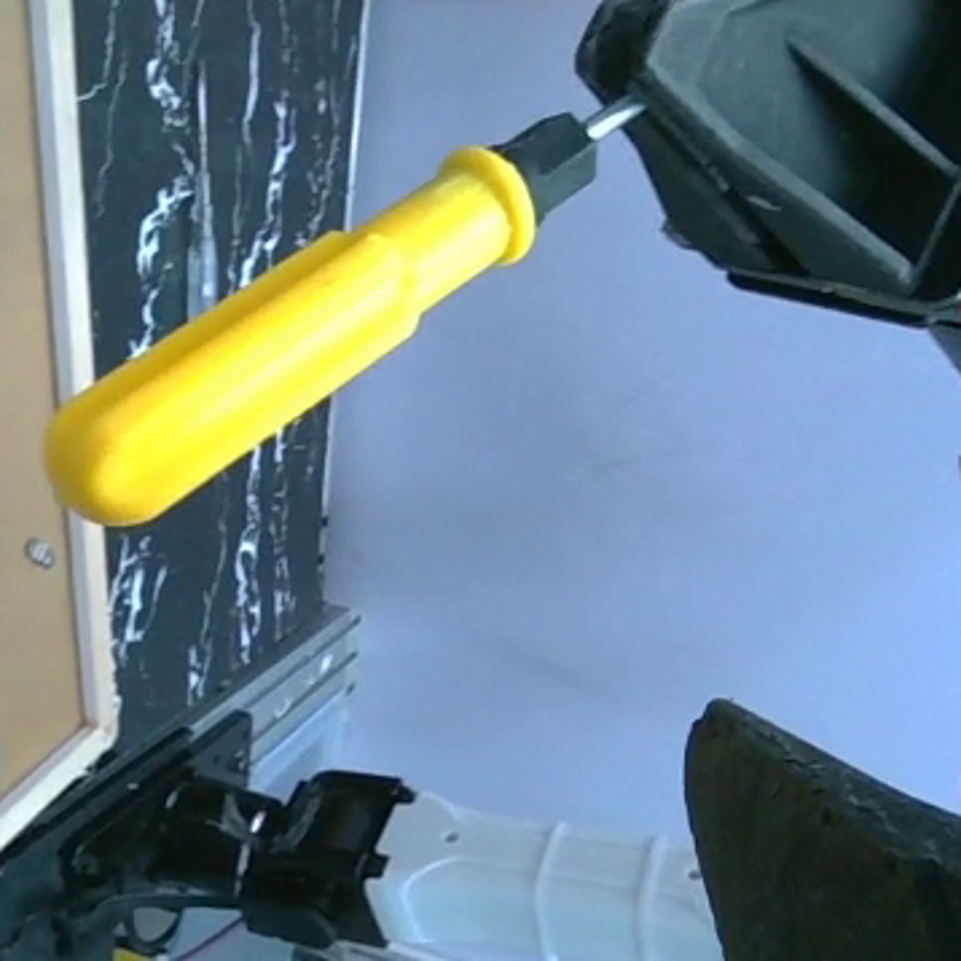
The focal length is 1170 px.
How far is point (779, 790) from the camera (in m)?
0.113
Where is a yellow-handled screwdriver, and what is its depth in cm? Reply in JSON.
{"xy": [242, 371], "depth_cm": 15.4}
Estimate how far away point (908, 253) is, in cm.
22.3
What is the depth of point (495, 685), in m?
0.898
